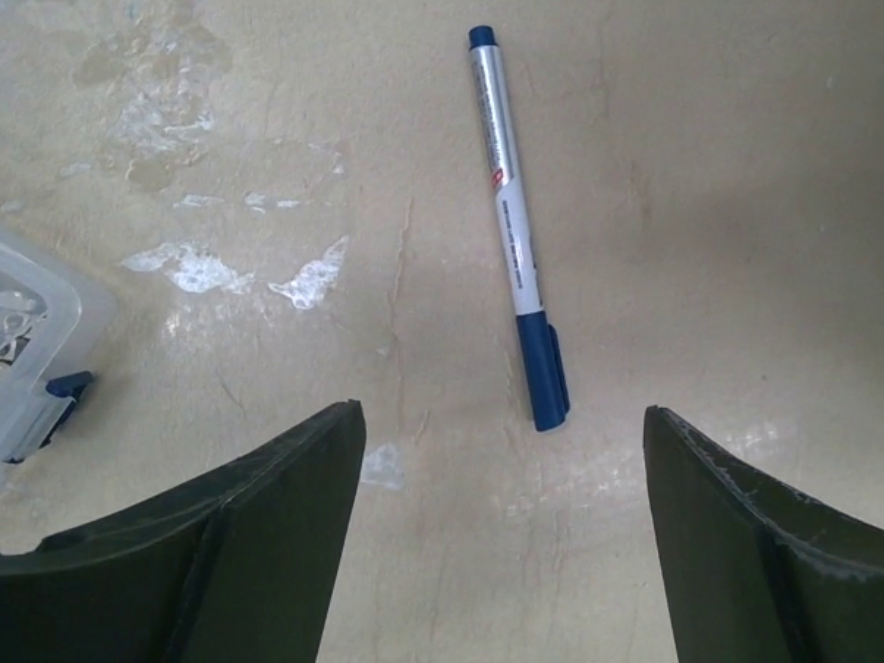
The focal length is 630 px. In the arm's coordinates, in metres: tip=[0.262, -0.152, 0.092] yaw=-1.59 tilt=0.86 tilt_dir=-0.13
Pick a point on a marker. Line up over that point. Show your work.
Marker: at (540, 341)
Going straight down, the gripper lands at: (479, 386)
Error right in the image ≈ 0.021 m
Error up in the image ≈ 0.017 m
Image right, in the arm's axes = (cos(yaw), sin(yaw)) = (cos(-1.59), sin(-1.59)) = (-0.019, -1.000)
Image up, in the arm's axes = (-sin(yaw), cos(yaw)) = (1.000, -0.019)
Move = error right * image right + error up * image up = 0.021 * (-0.019, -1.000) + 0.017 * (1.000, -0.019) = (0.017, -0.021) m
Target = tip + move = (0.262, -0.152) + (0.017, -0.021) = (0.279, -0.173) m
Length of the move = sqrt(0.017^2 + (-0.021)^2) = 0.027 m
Lined up to begin with (within 0.02 m)? 0.027 >= 0.02, so no
